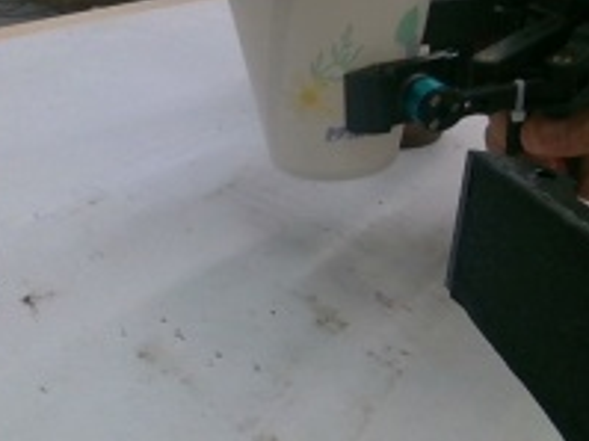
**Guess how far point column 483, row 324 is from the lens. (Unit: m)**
around 0.11 m

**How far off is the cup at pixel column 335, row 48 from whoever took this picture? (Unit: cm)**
around 23 cm

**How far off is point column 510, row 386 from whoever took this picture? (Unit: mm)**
around 261 mm

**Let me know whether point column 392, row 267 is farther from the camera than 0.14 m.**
yes

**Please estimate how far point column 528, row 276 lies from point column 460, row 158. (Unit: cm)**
around 35 cm

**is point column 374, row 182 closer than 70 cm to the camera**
yes

